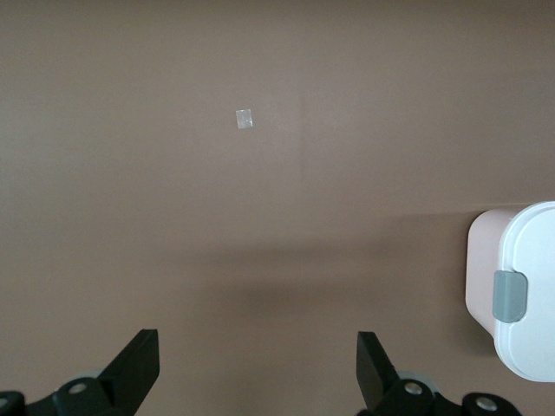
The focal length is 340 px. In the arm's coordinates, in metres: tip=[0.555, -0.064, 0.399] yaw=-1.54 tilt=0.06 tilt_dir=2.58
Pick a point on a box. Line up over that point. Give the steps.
Box: at (529, 295)
Where the gripper would land: (281, 217)
Error right in the picture ~ 0.314 m
Error up in the picture ~ -0.083 m
Picture right, in the arm's axes = (cos(yaw), sin(yaw)) = (cos(-1.54), sin(-1.54)) = (0.031, -1.000)
Picture up, in the arm's axes = (-sin(yaw), cos(yaw)) = (1.000, 0.031)
Move = error right * picture right + error up * picture up = 0.314 * (0.031, -1.000) + (-0.083) * (1.000, 0.031) = (-0.073, -0.317) m
Goal = tip + move = (0.555, -0.064) + (-0.073, -0.317) = (0.482, -0.381) m
Length of the move = sqrt((-0.073)**2 + (-0.317)**2) = 0.325 m
Lined up already (within 0.02 m)? 0.325 >= 0.02, so no
